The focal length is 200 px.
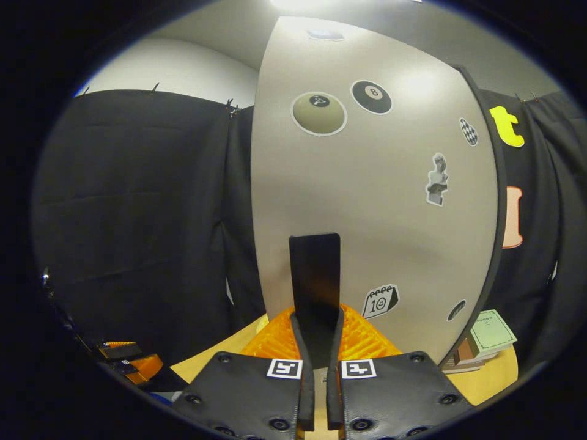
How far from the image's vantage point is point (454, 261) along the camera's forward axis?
6.97 inches

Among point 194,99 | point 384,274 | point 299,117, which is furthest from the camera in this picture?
point 194,99

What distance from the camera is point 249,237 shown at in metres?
0.832

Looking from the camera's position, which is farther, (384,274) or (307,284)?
(384,274)

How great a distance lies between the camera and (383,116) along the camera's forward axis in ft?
0.465

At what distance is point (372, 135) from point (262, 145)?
0.300ft

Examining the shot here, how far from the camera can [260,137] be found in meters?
0.125

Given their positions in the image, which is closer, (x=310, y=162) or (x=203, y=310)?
(x=310, y=162)

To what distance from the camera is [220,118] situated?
872 millimetres

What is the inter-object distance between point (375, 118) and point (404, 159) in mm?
50

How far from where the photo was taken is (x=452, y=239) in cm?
17.1

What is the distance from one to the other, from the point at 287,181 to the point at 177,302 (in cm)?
102.2

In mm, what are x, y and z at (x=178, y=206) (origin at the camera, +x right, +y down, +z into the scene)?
(-535, -71, 797)

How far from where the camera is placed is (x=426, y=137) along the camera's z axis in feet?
0.494

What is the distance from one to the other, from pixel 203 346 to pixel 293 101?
46.33 inches

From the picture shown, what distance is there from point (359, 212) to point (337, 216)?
0.061 ft

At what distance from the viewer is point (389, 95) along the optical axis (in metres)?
0.140

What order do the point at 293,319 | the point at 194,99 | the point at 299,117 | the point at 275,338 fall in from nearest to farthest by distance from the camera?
1. the point at 275,338
2. the point at 293,319
3. the point at 299,117
4. the point at 194,99

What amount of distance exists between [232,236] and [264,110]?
31.04 inches

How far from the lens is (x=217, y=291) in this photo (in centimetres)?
79.2

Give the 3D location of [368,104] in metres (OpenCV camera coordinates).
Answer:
(0.063, -0.120, 0.138)

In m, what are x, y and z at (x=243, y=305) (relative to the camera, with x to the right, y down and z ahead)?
(-0.249, 0.453, 0.833)

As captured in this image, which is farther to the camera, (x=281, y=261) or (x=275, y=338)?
(x=281, y=261)
